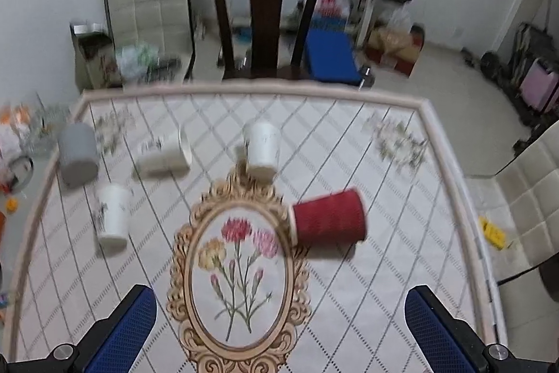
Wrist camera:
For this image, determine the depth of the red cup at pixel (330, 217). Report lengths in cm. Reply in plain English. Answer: In this image, the depth of the red cup at pixel (330, 217) is roughly 42.6 cm.
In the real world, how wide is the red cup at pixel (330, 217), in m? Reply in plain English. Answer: The estimated width of the red cup at pixel (330, 217) is 0.071 m.
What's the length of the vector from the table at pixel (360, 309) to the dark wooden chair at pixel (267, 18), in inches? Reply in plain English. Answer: The vector from the table at pixel (360, 309) to the dark wooden chair at pixel (267, 18) has a length of 43.8 in.
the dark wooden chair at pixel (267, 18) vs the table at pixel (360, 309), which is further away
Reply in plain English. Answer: For the dark wooden chair at pixel (267, 18) versus the table at pixel (360, 309), the deeper object is the dark wooden chair.
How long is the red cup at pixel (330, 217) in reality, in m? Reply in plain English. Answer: The longest side of the red cup at pixel (330, 217) is approximately 0.110 m.
